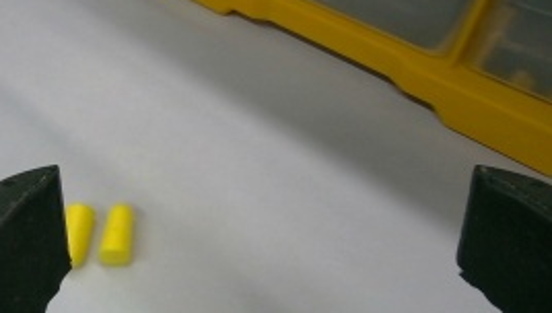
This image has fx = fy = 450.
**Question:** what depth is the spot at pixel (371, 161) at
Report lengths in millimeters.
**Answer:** The depth is 206 mm.

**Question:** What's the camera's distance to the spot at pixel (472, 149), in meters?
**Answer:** Around 0.214 m.

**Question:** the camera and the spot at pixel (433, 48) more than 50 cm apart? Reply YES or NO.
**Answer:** NO

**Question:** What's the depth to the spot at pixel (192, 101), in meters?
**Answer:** Approximately 0.223 m.

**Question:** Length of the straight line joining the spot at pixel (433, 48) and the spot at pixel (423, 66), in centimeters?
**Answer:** My estimate is 1.0 cm.

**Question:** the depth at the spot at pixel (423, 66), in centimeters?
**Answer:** Somewhere near 21.3 cm.

